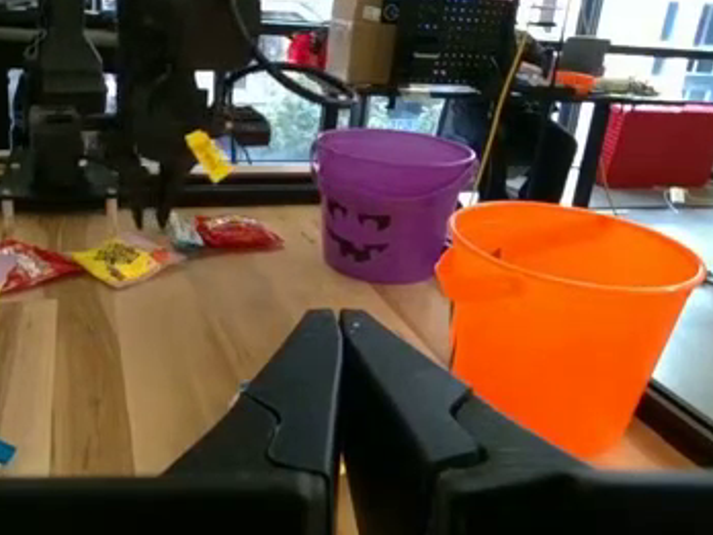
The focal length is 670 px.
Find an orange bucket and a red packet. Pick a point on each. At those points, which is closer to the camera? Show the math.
Orange bucket: at (511, 271), depth: about 35.0 cm
Red packet: at (44, 265), depth: about 57.0 cm
Compare the depths: 35.0 < 57.0
Closer: orange bucket
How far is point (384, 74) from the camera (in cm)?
237.1
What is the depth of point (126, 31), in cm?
46.8
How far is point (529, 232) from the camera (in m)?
0.47
